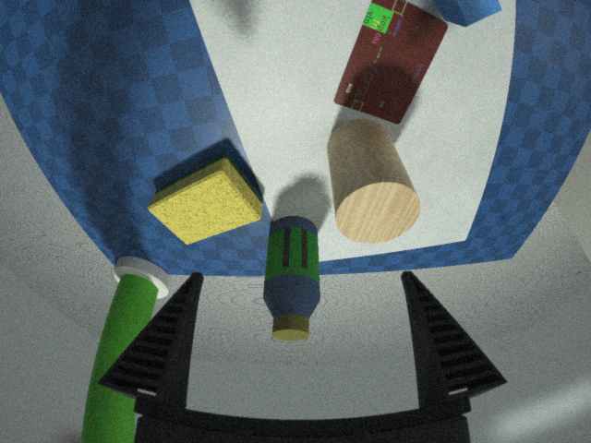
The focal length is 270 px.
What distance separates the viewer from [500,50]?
12.7 cm

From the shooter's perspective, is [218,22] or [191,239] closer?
[218,22]

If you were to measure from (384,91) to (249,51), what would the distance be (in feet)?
0.31

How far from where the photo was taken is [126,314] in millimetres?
281

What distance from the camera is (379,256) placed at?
0.31 meters

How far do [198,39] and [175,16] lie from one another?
0.076 ft

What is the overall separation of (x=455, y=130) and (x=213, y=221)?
218 mm

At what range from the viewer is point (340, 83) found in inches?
6.43

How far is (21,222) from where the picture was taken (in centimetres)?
153.9

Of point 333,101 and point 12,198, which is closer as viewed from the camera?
point 333,101

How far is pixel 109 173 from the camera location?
0.22 meters

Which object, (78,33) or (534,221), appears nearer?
(78,33)

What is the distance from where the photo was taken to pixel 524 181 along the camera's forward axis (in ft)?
0.70

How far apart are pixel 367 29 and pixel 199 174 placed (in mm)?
162

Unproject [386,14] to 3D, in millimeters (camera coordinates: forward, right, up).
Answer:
(125, 56, 127)

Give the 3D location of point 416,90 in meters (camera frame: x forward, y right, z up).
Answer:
(0.162, 0.086, 0.092)

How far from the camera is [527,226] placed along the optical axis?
10.49 inches
